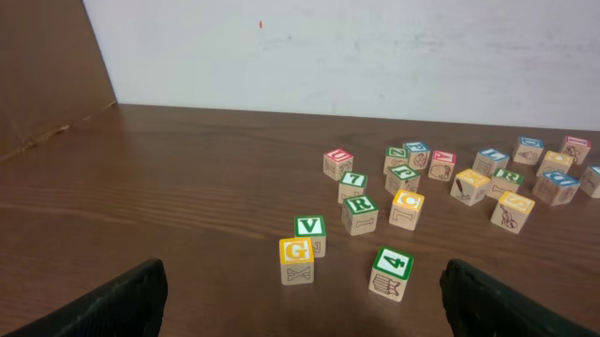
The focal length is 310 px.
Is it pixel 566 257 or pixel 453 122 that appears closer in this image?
pixel 566 257

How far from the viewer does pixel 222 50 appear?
1.933ft

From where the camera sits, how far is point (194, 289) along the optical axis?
0.912ft

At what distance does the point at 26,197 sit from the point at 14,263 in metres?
0.129

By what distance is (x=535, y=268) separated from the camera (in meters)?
0.296

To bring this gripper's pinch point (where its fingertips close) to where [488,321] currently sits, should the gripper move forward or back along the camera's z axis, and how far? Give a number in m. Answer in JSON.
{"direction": "back", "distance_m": 0.023}

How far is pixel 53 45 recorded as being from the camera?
0.540m

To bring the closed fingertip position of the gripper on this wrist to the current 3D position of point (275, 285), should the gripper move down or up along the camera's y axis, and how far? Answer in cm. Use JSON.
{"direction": "down", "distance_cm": 7.4}

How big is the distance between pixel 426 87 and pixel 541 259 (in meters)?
0.354

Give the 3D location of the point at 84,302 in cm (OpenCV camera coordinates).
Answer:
(-4.7, 2.9, 6.6)

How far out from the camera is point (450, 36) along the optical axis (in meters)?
0.511

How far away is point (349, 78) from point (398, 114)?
0.400 ft

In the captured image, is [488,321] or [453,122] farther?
[453,122]

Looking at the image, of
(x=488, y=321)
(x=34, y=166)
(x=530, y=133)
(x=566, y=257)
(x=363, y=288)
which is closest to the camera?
(x=488, y=321)

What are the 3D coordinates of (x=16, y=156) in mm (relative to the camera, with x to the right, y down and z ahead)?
(-461, -19, 486)

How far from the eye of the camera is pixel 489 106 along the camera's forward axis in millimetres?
560

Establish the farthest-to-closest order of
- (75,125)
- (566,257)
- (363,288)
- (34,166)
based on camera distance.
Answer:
(75,125)
(34,166)
(566,257)
(363,288)

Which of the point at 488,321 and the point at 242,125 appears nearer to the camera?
the point at 488,321

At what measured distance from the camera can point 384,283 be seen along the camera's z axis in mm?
263

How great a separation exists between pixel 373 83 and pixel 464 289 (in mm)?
536

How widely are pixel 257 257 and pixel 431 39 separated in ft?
1.513

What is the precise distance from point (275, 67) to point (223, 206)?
0.325 metres

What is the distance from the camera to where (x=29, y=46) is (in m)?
0.501

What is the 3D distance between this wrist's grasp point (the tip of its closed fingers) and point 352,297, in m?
0.199

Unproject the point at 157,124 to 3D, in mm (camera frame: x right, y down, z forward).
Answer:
(-281, -87, 593)

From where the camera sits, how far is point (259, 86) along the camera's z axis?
615 mm

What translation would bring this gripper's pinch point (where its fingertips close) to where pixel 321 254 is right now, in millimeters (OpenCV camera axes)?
(20, 53, 212)
